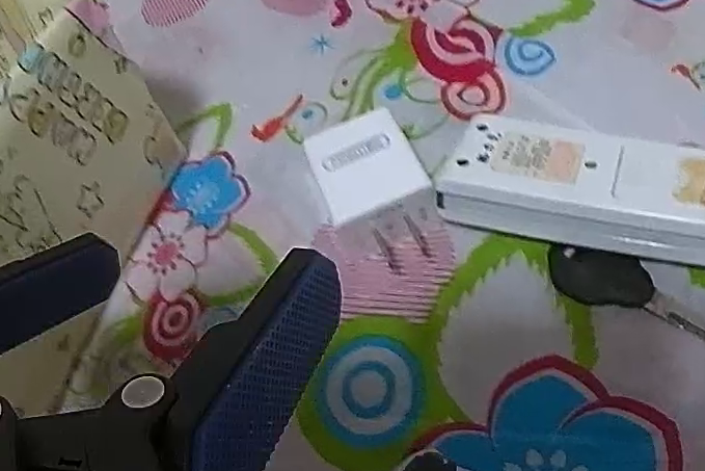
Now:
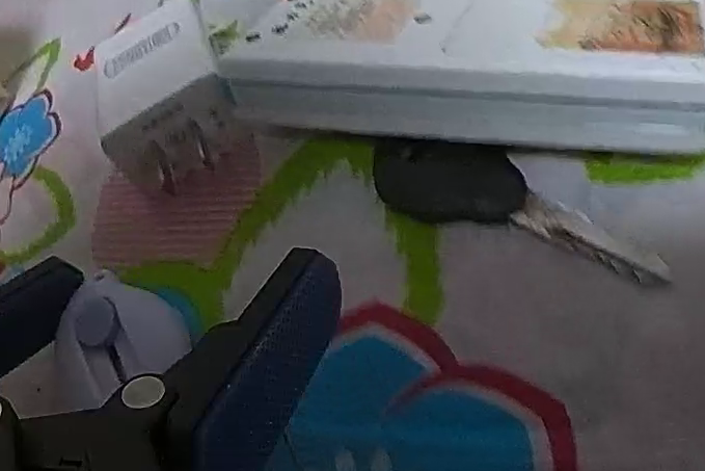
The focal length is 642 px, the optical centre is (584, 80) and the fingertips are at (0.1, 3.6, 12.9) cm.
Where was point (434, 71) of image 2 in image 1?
[605, 210]
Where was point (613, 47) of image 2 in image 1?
out of view
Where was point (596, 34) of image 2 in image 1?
out of view
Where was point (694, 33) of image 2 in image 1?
out of view
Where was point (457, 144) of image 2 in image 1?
[606, 252]
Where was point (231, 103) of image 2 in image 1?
[439, 207]
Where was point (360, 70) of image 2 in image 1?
[548, 201]
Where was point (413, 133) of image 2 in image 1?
[576, 243]
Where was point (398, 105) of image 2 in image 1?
[569, 224]
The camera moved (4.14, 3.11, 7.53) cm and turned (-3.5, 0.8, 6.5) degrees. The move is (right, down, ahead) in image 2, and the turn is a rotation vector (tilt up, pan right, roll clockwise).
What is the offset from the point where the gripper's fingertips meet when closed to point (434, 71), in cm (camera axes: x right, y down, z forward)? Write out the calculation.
In image 1: (605, 210)
Lens distortion: small
Corrected for the turn = (605, 210) rotated by (3.5, -0.8, -6.5) degrees = (608, 167)
Parallax in x = 608 - 434 = 174 px
Pixels from centre = 608 - 584 = 24 px
Depth = (focal length * move right - pixels from centre * move ahead) / parallax = (642 * 4.14 - 24 * 7.53) / 174 = (2657.88 - 180.72) / 174 = 2477.16 / 174 = 14.2 cm
Right of the camera = (x - centre x) * depth / focal length = (434 - 584) * 14.2 / 642 = -3.3 cm
Down from the camera = (y - centre y) * depth / focal length = (71 - 80) * 14.2 / 642 = -0.2 cm
From the fingertips = (right, down, depth) - fingertips = (-3.3, -0.2, 14.2) - (0.1, 3.6, 12.9) = (-3.4, -3.8, 1.3) cm
Would the fingertips close on that exact spot? no
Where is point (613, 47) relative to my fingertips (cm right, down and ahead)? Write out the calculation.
In image 1: out of view, so can't triangulate
Depth ~ 14.1 cm
Right of the camera = (x - centre x) * depth / focal length = (613 - 584) * 14.1 / 642 = 0.6 cm
Down from the camera = (y - centre y) * depth / focal length = (47 - 80) * 14.1 / 642 = -0.7 cm
From the fingertips = (right, down, depth) - fingertips = (0.6, -0.7, 14.1) - (0.1, 3.6, 12.9) = (0.5, -4.3, 1.2) cm
Would the fingertips close on that exact spot? no
